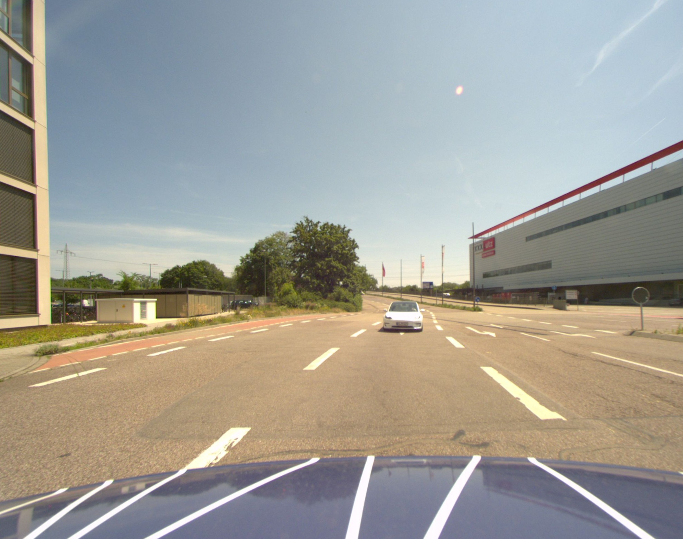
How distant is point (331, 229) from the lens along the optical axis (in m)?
50.5

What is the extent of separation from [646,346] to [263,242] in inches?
2618

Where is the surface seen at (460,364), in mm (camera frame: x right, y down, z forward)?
(3133, 2472, 7751)

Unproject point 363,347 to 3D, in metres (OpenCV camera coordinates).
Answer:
(0.76, 2.65, 10.36)

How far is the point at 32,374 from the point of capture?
8525mm

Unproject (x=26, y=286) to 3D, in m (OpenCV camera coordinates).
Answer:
(-16.60, 1.02, 18.41)

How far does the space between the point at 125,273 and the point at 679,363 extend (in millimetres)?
58292

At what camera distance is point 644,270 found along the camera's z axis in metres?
60.1

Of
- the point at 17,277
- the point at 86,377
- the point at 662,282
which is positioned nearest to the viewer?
the point at 86,377

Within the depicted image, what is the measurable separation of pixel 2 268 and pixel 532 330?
28.0 m

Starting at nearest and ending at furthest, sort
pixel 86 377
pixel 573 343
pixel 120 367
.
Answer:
pixel 86 377 < pixel 120 367 < pixel 573 343

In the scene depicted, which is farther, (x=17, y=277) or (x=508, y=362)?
(x=17, y=277)

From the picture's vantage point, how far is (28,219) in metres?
18.7

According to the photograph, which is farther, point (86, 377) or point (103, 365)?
point (103, 365)

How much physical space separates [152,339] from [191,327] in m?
3.54

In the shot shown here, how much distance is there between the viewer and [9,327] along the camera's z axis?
55.5 ft

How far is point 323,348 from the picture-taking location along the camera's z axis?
33.5ft

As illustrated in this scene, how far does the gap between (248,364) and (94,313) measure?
26142mm

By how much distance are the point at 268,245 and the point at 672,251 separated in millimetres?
81311

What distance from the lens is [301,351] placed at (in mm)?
9995

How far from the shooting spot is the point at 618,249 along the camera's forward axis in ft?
219

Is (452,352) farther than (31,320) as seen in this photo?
No

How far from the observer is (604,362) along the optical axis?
7.76m
